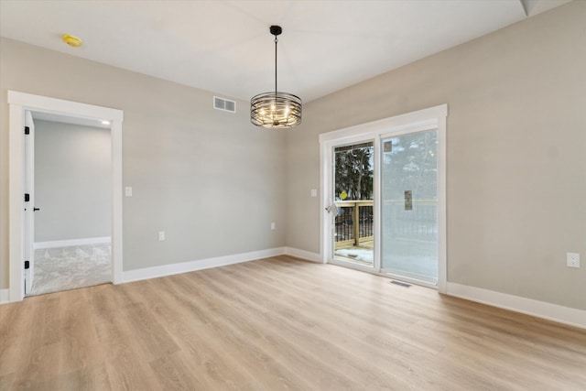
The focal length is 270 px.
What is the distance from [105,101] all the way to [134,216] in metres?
1.61

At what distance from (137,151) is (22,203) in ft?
4.56

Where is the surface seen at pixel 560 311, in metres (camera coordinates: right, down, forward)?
(2.49, 1.08, 2.51)

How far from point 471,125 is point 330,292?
100 inches

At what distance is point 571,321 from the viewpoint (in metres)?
2.45

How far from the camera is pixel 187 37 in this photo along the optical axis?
3.02 meters

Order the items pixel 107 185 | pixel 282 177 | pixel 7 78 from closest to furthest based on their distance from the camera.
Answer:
1. pixel 7 78
2. pixel 282 177
3. pixel 107 185

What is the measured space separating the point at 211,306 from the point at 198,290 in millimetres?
585

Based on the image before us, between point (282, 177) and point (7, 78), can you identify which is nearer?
point (7, 78)

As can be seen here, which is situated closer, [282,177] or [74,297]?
[74,297]

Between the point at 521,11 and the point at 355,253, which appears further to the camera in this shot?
the point at 355,253

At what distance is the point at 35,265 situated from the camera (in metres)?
4.64

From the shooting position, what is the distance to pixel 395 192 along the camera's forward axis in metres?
3.91

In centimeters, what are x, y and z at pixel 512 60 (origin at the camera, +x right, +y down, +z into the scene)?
(229, -141, 282)

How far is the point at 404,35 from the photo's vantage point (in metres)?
3.00

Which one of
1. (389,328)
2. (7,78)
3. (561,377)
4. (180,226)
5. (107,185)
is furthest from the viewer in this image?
(107,185)

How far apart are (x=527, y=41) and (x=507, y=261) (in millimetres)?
2250

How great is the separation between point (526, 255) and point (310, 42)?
10.6ft

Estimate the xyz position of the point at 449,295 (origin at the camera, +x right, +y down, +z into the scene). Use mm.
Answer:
(1858, 1188, 3217)

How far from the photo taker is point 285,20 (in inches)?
108

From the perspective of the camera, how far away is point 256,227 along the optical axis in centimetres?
519

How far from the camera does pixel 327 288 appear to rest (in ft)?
11.4

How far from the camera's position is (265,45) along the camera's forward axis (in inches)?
127
